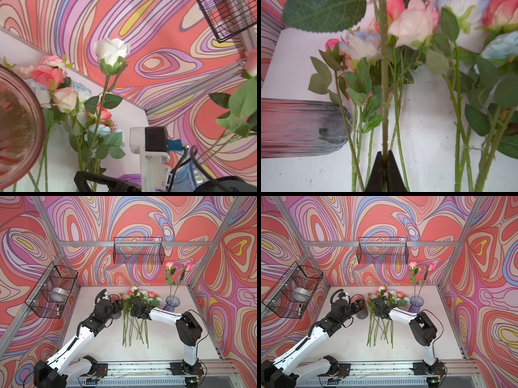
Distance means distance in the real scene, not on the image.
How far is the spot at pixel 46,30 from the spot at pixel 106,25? Straight line: 18.0 centimeters.
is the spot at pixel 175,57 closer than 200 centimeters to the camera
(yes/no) Yes.
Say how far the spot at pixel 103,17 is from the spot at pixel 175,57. About 32.8 centimeters apart.
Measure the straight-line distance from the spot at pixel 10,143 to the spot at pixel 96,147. That's roughly 30.3 centimeters.
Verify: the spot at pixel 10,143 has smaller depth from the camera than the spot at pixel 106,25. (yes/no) Yes.
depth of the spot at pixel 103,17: Looks like 51.1 centimeters.
